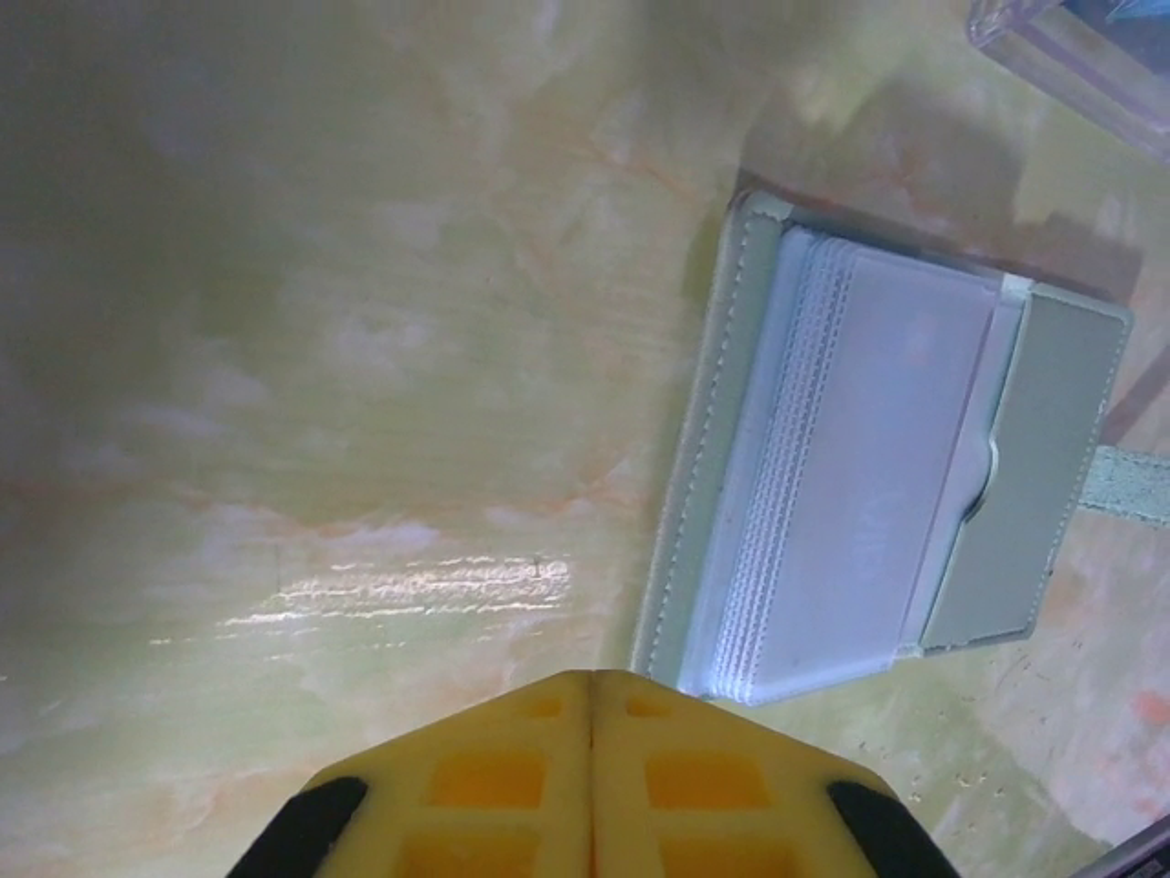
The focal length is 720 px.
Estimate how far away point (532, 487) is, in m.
0.125
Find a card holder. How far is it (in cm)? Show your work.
Position in the image: (867, 375)
Edge pixels: (806, 690), (930, 262)
Apparent size = √((930 − 806)² + (690 − 262)²) = 446 px
True size ≈ 9.5 cm
Distance = focal length × true size / apparent size = 720 × 9.5 / 446 = 15.3 cm
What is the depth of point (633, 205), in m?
0.120
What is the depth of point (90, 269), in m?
0.085
